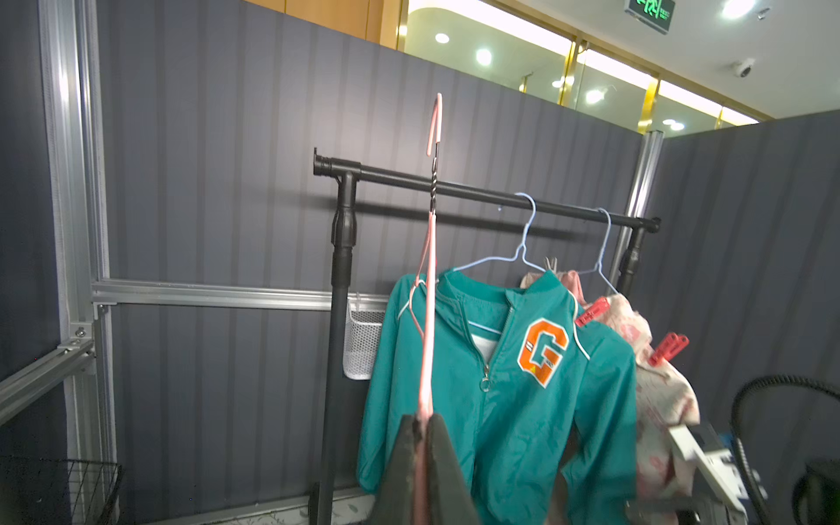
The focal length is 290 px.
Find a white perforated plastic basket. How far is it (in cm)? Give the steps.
Position in the image: (363, 329)
Opposite edges: (351, 379), (366, 306)
Size in pixels = √((366 − 351)² + (379 − 306)²) = 75 px
Actual size ≈ 14.0 cm
Distance from the camera = focal length × actual size / size in pixels = 290 × 14.0 / 75 = 54.1 cm
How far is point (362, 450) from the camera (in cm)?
54.9
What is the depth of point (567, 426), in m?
0.481
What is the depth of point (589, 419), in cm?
48.3
